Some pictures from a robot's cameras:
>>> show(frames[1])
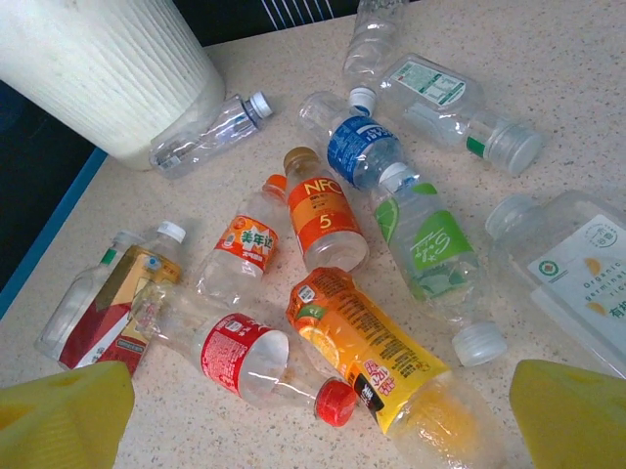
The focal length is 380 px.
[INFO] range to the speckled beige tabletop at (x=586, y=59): 14.6 inches
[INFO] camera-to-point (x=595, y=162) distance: 12.6 inches
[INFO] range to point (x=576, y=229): 9.9 inches
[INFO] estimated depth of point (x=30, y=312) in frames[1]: 21.8 inches
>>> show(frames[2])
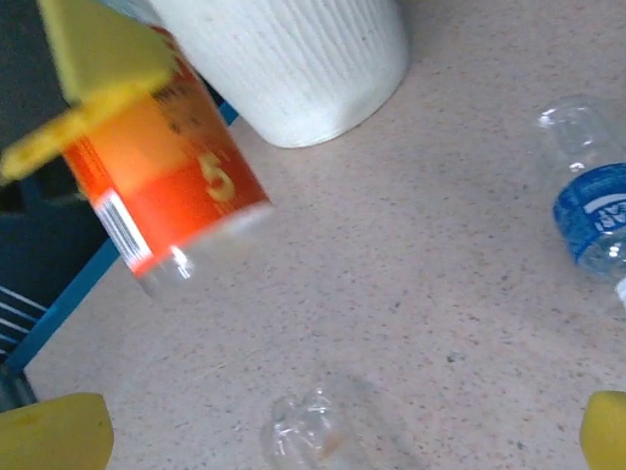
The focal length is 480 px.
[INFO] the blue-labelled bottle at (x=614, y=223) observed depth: 10.5 inches
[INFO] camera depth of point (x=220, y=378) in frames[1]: 12.2 inches
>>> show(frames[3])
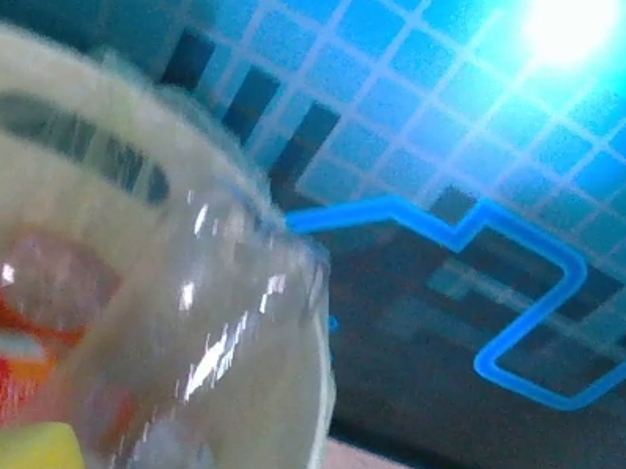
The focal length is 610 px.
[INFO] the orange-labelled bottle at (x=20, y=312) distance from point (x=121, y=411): 3.2 inches
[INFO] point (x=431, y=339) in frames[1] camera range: 12.1 inches
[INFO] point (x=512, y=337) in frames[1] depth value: 11.1 inches
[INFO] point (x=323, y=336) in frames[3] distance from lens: 9.5 inches
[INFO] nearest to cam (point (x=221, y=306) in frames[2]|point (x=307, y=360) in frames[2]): point (x=307, y=360) in frames[2]
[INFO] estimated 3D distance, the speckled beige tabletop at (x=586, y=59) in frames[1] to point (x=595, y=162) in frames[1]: 5.0 inches
